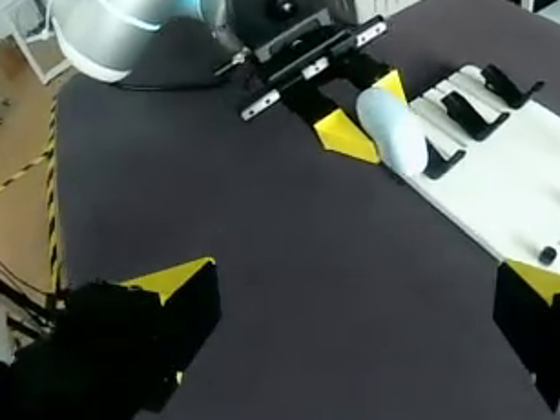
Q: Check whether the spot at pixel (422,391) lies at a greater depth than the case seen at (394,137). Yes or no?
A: yes
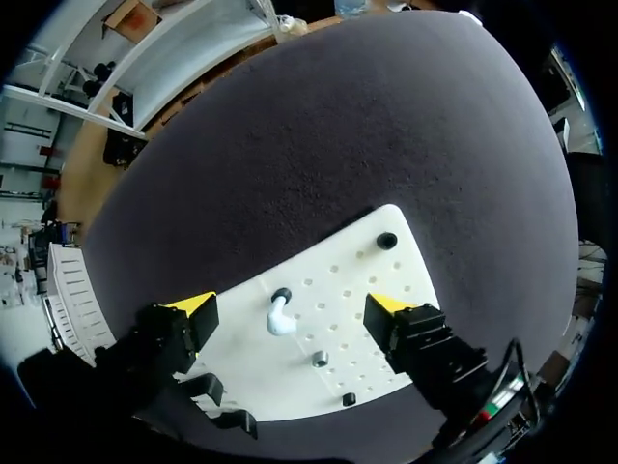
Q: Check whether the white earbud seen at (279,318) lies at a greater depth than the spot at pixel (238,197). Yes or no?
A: no
